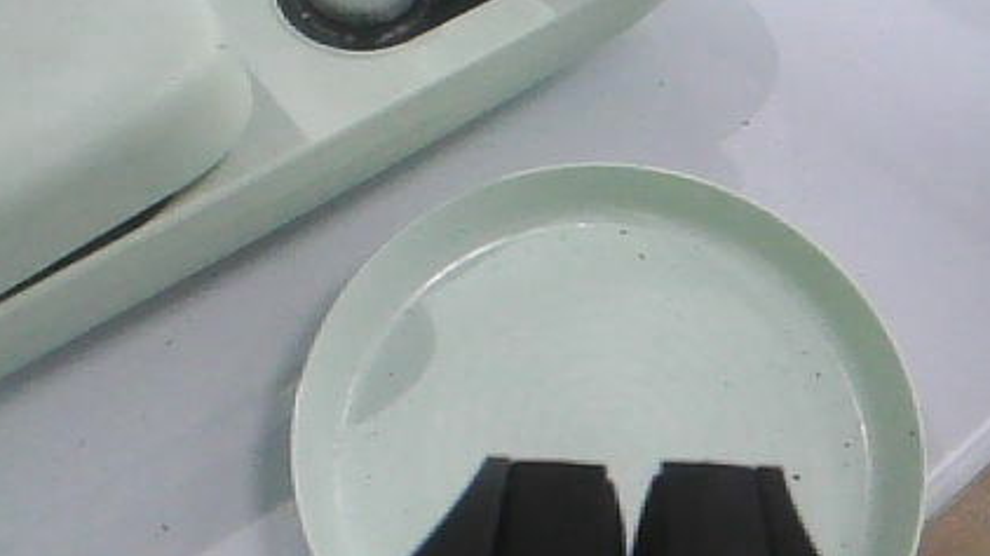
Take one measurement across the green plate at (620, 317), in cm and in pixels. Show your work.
Real span: about 18.4 cm
Opposite edges: (301, 381), (913, 403)
Apparent span = sqrt((913 - 301)^2 + (403 - 381)^2) = 612 px
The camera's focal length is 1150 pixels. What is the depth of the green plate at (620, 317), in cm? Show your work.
Depth = focal length * real span / apparent span = 1150 * 18.4 / 612 = 34.6 cm
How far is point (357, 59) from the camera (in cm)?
34.8
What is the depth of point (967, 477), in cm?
37.0
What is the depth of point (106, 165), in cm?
27.9
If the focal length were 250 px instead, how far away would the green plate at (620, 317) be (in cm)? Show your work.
Depth = focal length * real span / apparent span = 250 * 18.4 / 612 = 7.5 cm
